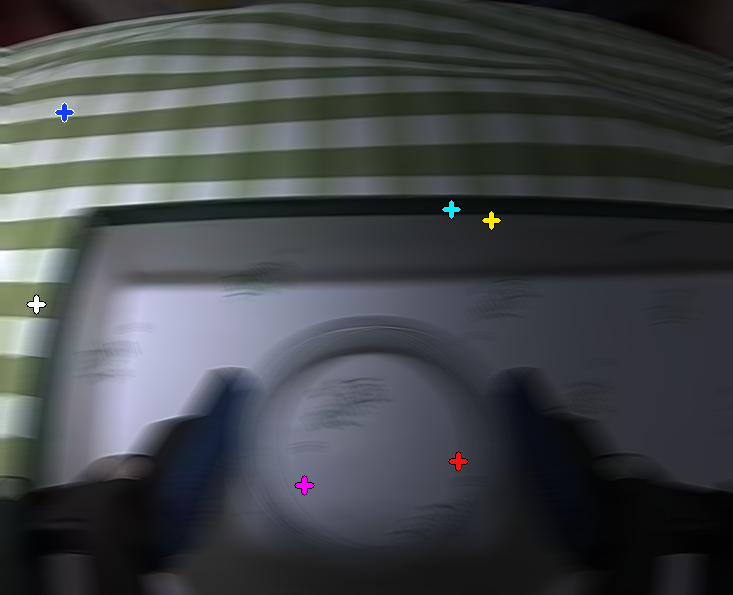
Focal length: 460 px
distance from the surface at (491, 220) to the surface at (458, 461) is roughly 68 mm
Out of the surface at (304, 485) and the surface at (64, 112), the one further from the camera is the surface at (64, 112).
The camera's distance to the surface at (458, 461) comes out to 121 mm.
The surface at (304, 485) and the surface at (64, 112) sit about 198 mm from each other.
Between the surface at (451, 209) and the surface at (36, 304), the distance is 146 mm.
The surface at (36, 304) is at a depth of 134 mm.
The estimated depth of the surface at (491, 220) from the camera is 124 mm.
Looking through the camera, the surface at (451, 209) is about 121 mm away.
